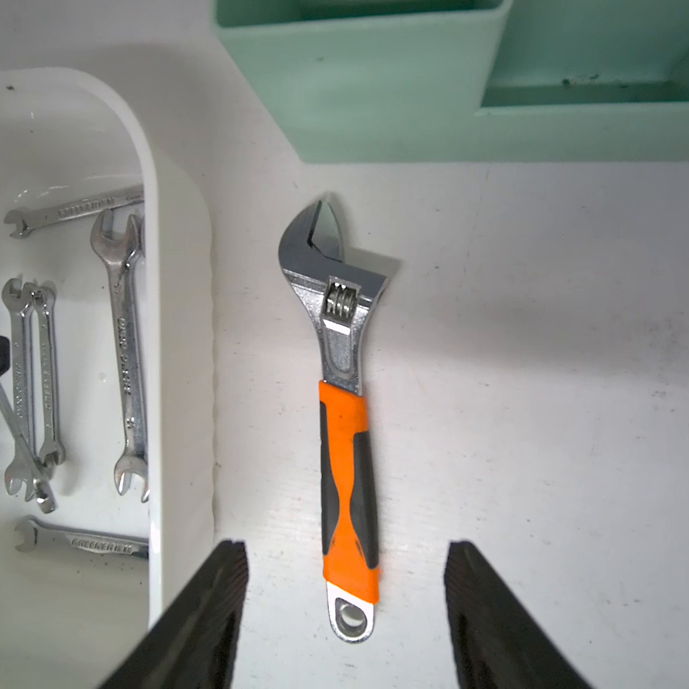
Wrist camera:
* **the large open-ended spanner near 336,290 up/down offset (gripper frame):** Up by 1.0 inches
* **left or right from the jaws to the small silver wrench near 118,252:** Left
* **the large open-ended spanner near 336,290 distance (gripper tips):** 4.6 inches
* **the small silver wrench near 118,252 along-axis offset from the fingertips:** 5.9 inches
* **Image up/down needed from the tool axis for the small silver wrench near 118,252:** Up
